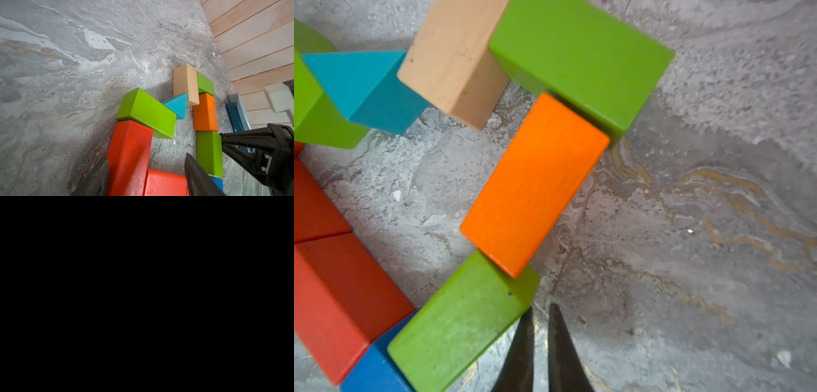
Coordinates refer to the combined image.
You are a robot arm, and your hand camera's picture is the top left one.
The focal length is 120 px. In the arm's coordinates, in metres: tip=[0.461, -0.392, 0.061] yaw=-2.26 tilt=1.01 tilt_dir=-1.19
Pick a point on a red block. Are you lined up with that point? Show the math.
Red block: at (130, 152)
Spot straight below the gripper: (141, 158)
Error right in the picture ≈ -0.010 m
Error up in the picture ≈ 0.005 m
Picture right, in the arm's axes = (cos(yaw), sin(yaw)) = (cos(-2.26), sin(-2.26)) = (-0.636, -0.772)
Picture up, in the arm's axes = (-sin(yaw), cos(yaw)) = (0.772, -0.636)
Move = error right × picture right + error up × picture up = -0.010 × (-0.636, -0.772) + 0.005 × (0.772, -0.636) = (0.010, 0.005) m
Target = tip + move = (0.461, -0.392) + (0.010, 0.005) = (0.471, -0.387) m
Distance to move = √(0.010² + 0.005²) = 0.011 m
Lined up (within 0.02 m)? 0.011 < 0.02, so yes
